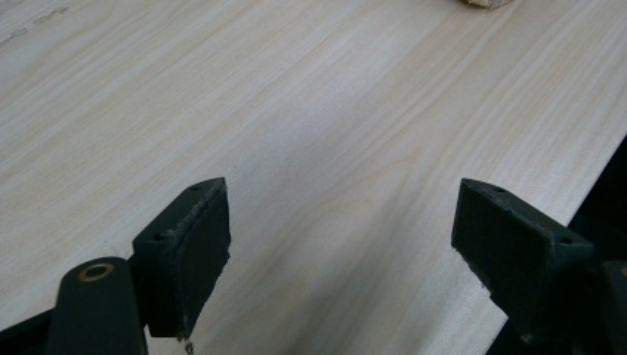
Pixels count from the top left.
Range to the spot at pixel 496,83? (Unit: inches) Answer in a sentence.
The spot at pixel 496,83 has a depth from the camera of 6.5 inches.
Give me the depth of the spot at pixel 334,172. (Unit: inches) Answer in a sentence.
The z-distance from the camera to the spot at pixel 334,172 is 5.7 inches.
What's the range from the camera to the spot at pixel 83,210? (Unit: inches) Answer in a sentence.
The camera sees the spot at pixel 83,210 at a depth of 5.4 inches.
